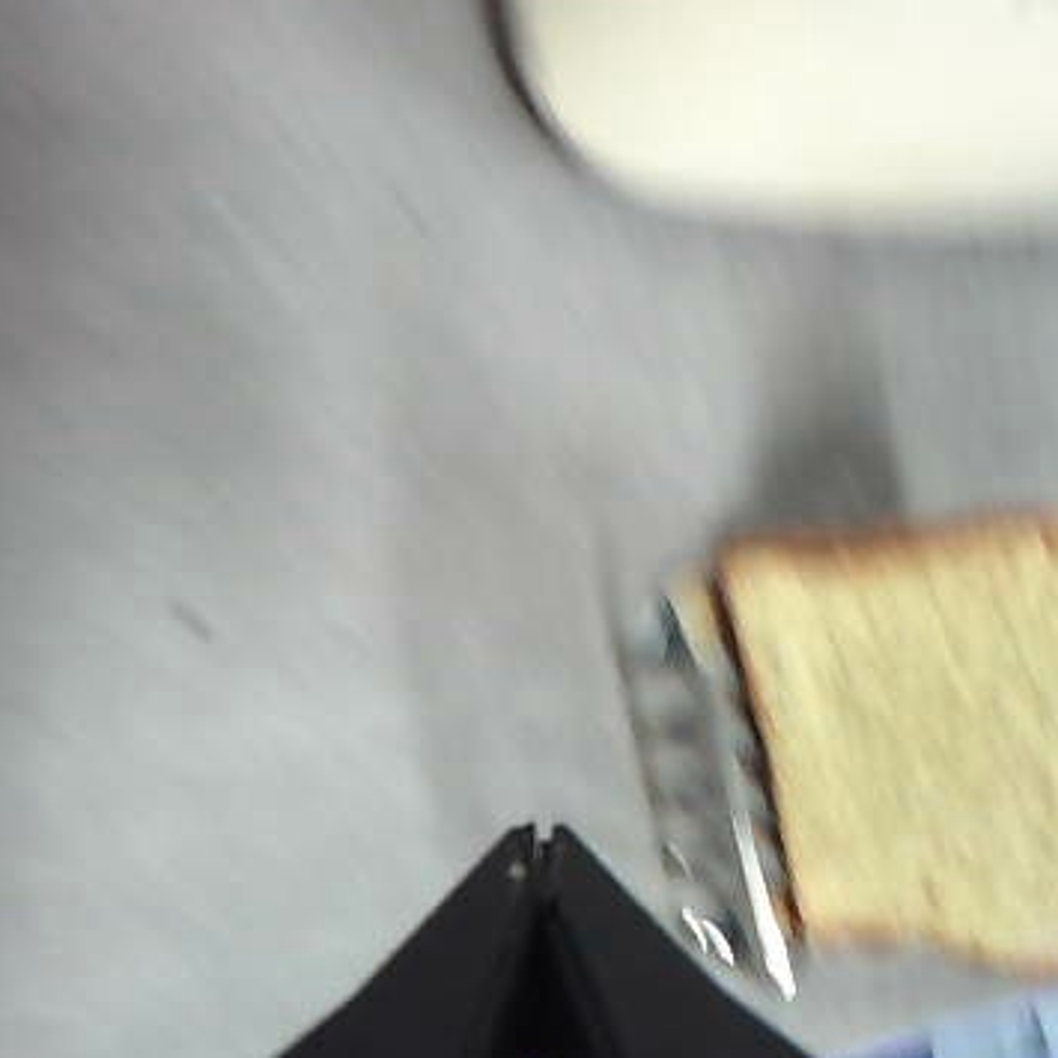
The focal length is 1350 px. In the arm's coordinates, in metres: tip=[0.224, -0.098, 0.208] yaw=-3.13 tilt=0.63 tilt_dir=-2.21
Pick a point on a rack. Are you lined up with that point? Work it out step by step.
Rack: pixel (713, 788)
Going straight down, the gripper lands at: (192, 820)
Error right in the picture ≈ 0.138 m
Error up in the picture ≈ 0.006 m
Picture right, in the arm's axes = (cos(yaw), sin(yaw)) = (cos(-3.13), sin(-3.13)) = (-1.000, -0.012)
Picture up, in the arm's axes = (-sin(yaw), cos(yaw)) = (0.012, -1.000)
Move = error right × picture right + error up × picture up = 0.138 × (-1.000, -0.012) + 0.006 × (0.012, -1.000) = (-0.138, -0.008) m
Goal = tip + move = (0.224, -0.098) + (-0.138, -0.008) = (0.086, -0.106) m
Length of the move = √((-0.138)² + (-0.008)²) = 0.138 m
Lined up (within 0.02 m)? 0.138 ≥ 0.02, so no
